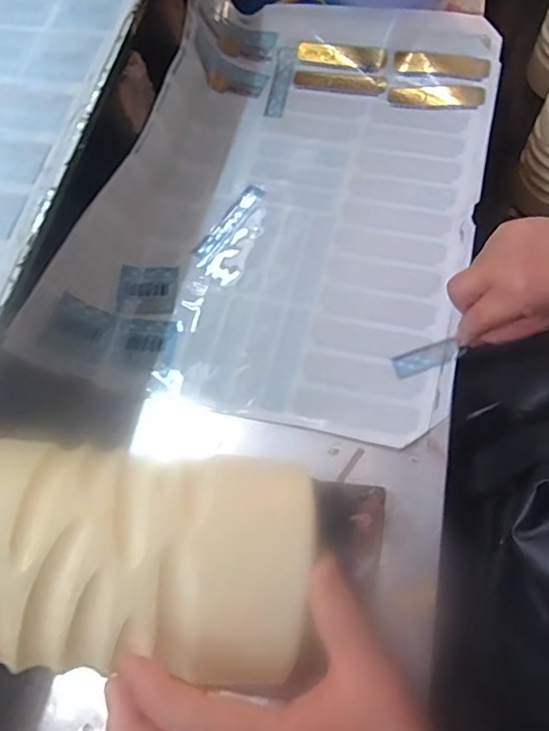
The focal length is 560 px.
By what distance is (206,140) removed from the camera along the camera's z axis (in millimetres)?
527

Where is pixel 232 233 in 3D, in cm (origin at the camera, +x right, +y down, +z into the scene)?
(-3.3, -11.9, 49.5)

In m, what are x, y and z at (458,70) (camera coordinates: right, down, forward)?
(0.176, -0.283, 0.486)

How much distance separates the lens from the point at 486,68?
18.92 inches

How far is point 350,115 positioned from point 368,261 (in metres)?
0.161

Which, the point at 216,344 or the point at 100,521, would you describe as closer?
the point at 100,521

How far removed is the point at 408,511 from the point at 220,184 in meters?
0.325

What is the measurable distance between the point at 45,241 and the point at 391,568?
1.021 ft

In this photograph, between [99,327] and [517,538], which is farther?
[99,327]

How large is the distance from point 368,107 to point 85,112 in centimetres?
25.7

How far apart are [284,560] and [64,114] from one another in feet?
1.067

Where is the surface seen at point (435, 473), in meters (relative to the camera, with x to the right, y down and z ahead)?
(0.120, 0.076, 0.410)

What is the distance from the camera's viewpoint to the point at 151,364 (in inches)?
18.79

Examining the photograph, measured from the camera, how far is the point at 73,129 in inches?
15.63

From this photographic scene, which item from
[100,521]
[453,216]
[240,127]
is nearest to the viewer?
[100,521]

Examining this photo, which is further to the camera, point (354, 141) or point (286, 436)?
point (354, 141)

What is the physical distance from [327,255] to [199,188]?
13.8 centimetres

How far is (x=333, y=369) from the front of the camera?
443 millimetres

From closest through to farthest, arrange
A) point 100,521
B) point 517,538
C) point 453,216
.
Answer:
point 100,521 → point 517,538 → point 453,216

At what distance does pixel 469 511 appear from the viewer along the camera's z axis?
0.414 meters

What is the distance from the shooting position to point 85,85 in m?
0.400

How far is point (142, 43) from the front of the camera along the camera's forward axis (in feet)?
1.431

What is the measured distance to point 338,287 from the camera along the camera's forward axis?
0.459 meters
